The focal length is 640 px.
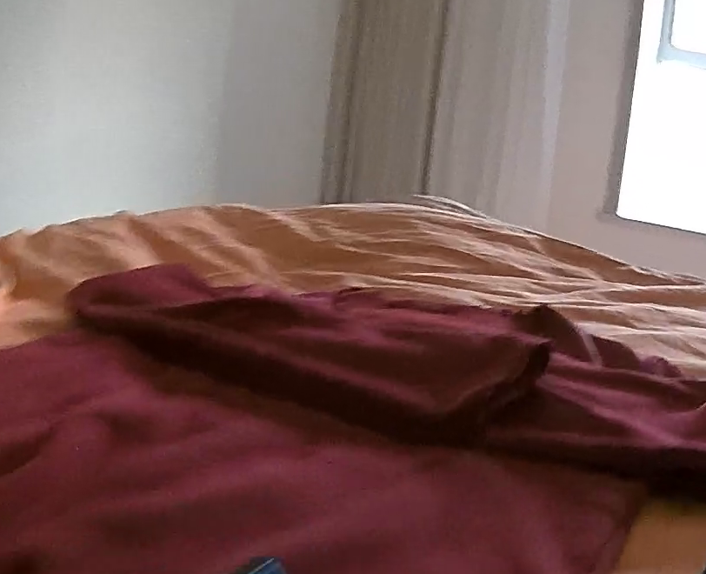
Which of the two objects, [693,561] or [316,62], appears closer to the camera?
[693,561]

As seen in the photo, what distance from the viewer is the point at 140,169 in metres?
2.30

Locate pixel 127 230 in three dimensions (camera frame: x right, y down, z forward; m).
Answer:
(-0.281, -0.076, 0.768)

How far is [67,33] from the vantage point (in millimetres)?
1893

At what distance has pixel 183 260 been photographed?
2.313ft

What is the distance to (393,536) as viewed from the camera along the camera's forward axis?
226 mm

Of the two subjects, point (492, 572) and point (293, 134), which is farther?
point (293, 134)

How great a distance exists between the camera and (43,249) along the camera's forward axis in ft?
2.24

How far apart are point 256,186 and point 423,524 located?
2.75m

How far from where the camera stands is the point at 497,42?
2.80m

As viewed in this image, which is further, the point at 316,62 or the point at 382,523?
the point at 316,62

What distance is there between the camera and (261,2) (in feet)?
8.65

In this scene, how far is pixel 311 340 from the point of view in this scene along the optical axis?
15.68 inches

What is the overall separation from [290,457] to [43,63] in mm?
2024

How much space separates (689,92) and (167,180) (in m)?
2.57

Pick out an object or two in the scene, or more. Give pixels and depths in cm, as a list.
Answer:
- maroon garment (209,476): 26.4 cm

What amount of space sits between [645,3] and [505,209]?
117.3cm

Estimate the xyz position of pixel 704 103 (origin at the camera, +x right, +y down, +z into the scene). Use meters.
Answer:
(1.757, -1.039, 2.936)
